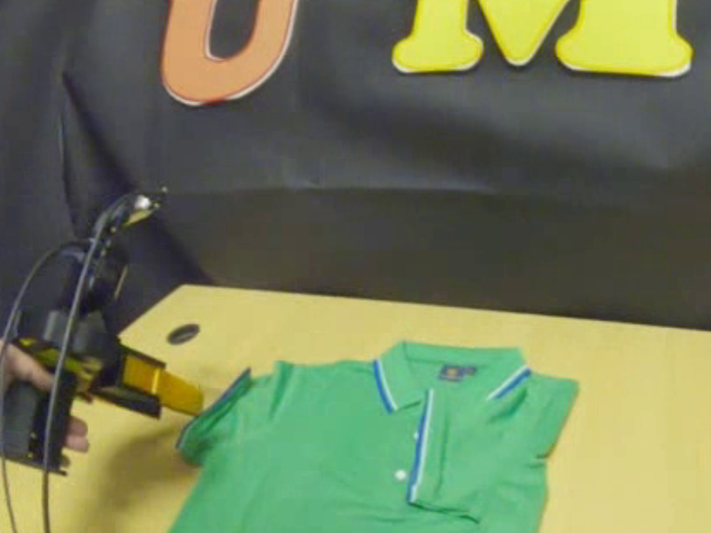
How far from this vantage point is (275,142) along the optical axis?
30.59 inches

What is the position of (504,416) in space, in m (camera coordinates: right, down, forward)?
(0.141, 0.165, 0.509)

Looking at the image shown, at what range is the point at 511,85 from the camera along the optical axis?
599mm

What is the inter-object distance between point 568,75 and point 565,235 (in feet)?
0.721

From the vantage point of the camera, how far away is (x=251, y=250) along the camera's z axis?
879 mm

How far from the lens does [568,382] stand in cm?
54.0

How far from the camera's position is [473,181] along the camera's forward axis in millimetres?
663

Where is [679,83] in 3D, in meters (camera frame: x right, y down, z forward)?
(0.317, -0.241, 0.503)

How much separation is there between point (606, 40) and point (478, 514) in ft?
1.809

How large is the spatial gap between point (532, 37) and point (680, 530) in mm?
589

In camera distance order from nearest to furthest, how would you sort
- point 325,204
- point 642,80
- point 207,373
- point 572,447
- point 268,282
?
point 572,447 < point 642,80 < point 207,373 < point 325,204 < point 268,282

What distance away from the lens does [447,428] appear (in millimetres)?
508

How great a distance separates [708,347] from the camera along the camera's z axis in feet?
1.831

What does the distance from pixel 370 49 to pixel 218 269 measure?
0.458 meters

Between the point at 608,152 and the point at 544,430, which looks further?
the point at 608,152

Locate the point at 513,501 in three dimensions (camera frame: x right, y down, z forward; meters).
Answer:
(0.114, 0.210, 0.392)

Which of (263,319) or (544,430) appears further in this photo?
(263,319)

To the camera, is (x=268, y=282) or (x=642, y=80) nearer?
(x=642, y=80)

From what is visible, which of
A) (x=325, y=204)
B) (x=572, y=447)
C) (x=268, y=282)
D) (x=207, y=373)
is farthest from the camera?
(x=268, y=282)

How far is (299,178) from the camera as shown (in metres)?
0.783

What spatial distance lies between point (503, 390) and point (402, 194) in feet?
1.027

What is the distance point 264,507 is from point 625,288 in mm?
504

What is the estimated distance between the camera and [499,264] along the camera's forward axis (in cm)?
69.3
